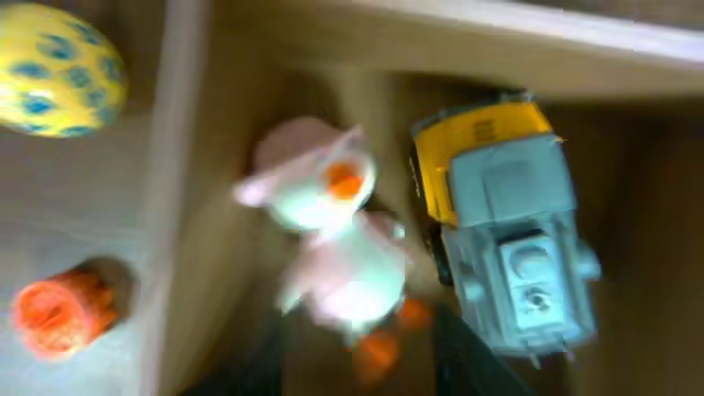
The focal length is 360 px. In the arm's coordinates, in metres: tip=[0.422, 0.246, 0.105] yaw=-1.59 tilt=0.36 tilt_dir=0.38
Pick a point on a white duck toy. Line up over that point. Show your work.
White duck toy: at (331, 253)
Going straight down, the gripper lands at: (371, 258)
Offset right in the image ≈ -0.018 m
Offset up in the image ≈ 0.003 m
Image right, in the arm's axes = (cos(yaw), sin(yaw)) = (cos(-1.59), sin(-1.59)) = (-0.019, -1.000)
Image up, in the arm's axes = (-sin(yaw), cos(yaw)) = (1.000, -0.019)
Move = offset right × image right + offset up × image up = -0.018 × (-0.019, -1.000) + 0.003 × (1.000, -0.019) = (0.003, 0.018) m
Target = tip + move = (0.422, 0.246) + (0.003, 0.018) = (0.425, 0.264) m
Length of the move = √(0.003² + 0.018²) = 0.018 m
Lined up before the move (within 0.02 m)? 0.018 < 0.02, so yes
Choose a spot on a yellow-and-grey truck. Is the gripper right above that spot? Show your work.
Yellow-and-grey truck: at (512, 221)
Going straight down, the gripper lands at: (371, 258)
Offset right in the image ≈ 0.053 m
Offset up in the image ≈ 0.023 m
Image right, in the arm's axes = (cos(yaw), sin(yaw)) = (cos(-1.59), sin(-1.59)) = (-0.019, -1.000)
Image up, in the arm's axes = (-sin(yaw), cos(yaw)) = (1.000, -0.019)
Move = offset right × image right + offset up × image up = 0.053 × (-0.019, -1.000) + 0.023 × (1.000, -0.019) = (0.022, -0.053) m
Target = tip + move = (0.422, 0.246) + (0.022, -0.053) = (0.444, 0.193) m
Length of the move = √(0.022² + (-0.053)²) = 0.057 m
Lined up (within 0.02 m)? 0.057 ≥ 0.02, so no
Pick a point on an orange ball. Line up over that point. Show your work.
Orange ball: at (65, 311)
Going straight down, the gripper lands at: (371, 258)
Offset right in the image ≈ -0.191 m
Offset up in the image ≈ -0.049 m
Image right, in the arm's axes = (cos(yaw), sin(yaw)) = (cos(-1.59), sin(-1.59)) = (-0.019, -1.000)
Image up, in the arm's axes = (-sin(yaw), cos(yaw)) = (1.000, -0.019)
Move = offset right × image right + offset up × image up = -0.191 × (-0.019, -1.000) + (-0.049) × (1.000, -0.019) = (-0.045, 0.192) m
Target = tip + move = (0.422, 0.246) + (-0.045, 0.192) = (0.377, 0.438) m
Length of the move = √((-0.045)² + 0.192²) = 0.197 m
Lined up before the move (within 0.02 m)? 0.197 ≥ 0.02, so no
